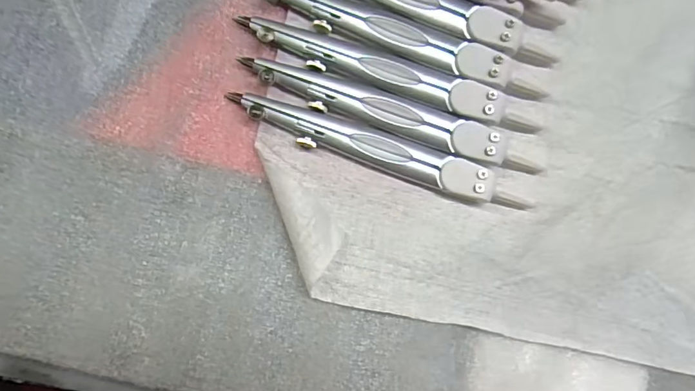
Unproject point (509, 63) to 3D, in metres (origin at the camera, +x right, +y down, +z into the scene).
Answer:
(0.067, -0.054, 0.194)

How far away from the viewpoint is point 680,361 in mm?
211

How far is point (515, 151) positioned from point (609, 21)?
73 millimetres

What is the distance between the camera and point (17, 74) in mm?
178

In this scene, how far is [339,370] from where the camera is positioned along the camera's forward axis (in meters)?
0.173

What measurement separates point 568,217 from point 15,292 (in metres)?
0.221

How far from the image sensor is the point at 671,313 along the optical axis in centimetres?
21.3

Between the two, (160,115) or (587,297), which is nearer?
(160,115)

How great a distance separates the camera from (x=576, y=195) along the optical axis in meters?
0.206

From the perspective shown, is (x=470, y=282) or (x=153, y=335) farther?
(x=470, y=282)

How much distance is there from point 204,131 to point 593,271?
0.177 m

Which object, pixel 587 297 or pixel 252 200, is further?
pixel 587 297

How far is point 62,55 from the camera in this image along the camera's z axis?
0.181 metres

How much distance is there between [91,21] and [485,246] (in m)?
0.181

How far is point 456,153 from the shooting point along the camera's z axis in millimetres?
194

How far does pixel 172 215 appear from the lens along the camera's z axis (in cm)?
17.8

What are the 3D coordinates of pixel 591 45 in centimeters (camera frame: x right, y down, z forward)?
(10.6, -6.5, 20.4)

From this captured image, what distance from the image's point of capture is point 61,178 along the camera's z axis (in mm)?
175

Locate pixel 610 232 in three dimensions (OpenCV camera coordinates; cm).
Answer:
(11.6, 1.6, 20.8)

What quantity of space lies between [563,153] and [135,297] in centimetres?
18.2

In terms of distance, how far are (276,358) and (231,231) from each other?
0.049 meters
